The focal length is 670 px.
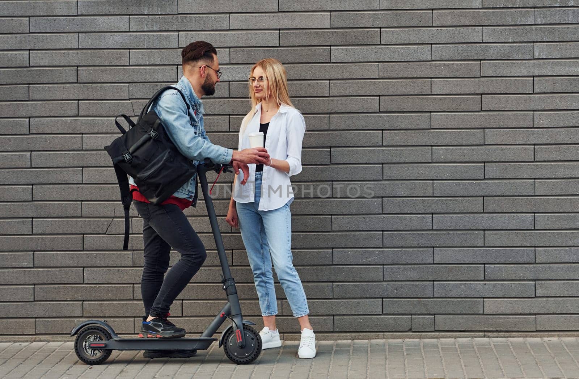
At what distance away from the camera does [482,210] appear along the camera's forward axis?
512cm

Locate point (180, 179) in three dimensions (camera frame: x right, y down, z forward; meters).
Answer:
(-0.71, -0.07, 4.38)

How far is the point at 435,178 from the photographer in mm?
5129

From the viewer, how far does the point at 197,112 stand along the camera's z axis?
464 centimetres

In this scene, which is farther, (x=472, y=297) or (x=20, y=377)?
(x=472, y=297)

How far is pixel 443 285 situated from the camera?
5.15m

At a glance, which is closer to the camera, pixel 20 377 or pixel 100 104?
pixel 20 377

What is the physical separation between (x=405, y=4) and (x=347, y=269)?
207cm

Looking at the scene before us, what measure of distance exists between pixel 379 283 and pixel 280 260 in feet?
3.12

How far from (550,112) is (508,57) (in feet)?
1.72

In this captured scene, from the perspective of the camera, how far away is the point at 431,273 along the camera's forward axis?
5.16m

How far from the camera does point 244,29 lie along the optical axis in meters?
5.18

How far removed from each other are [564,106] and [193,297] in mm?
3199

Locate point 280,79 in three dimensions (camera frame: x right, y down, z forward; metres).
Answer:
(-0.06, -0.78, 4.73)

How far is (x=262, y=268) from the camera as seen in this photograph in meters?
4.86

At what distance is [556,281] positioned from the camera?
5.11 metres

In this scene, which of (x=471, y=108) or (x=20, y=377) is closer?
(x=20, y=377)

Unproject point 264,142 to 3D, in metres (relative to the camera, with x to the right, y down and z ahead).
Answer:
(-0.18, -0.33, 4.77)

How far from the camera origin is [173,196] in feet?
14.8

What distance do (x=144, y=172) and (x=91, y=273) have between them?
1.38m

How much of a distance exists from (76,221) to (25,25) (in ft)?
5.20
